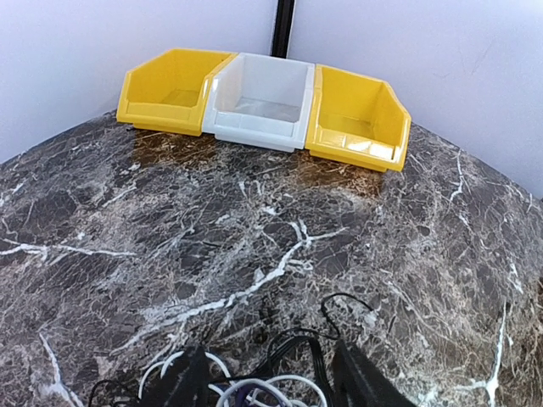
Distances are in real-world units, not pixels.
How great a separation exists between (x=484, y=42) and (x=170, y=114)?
0.56 metres

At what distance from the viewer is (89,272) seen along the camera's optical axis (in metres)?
0.21

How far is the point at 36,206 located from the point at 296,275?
279 millimetres

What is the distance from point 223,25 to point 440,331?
62.5 centimetres

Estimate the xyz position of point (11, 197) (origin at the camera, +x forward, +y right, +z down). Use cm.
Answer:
(25.1, -29.7, -0.8)

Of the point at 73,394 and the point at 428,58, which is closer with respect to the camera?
the point at 73,394

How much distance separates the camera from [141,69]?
344 mm

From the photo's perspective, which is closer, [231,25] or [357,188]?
[357,188]

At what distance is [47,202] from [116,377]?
20.8 centimetres

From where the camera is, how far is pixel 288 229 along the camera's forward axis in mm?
267

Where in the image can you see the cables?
(285, 376)

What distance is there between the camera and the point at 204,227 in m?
0.26

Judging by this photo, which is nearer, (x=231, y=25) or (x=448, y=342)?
(x=448, y=342)

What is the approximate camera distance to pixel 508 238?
287 millimetres

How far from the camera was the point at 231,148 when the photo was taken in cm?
35.3

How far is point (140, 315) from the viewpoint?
189mm

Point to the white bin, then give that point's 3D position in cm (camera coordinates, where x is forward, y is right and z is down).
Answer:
(264, 98), at (46.1, 0.0, -17.6)

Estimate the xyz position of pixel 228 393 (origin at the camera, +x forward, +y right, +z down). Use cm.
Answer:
(15.8, -2.3, 12.1)

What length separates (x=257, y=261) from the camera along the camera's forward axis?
23.7 cm
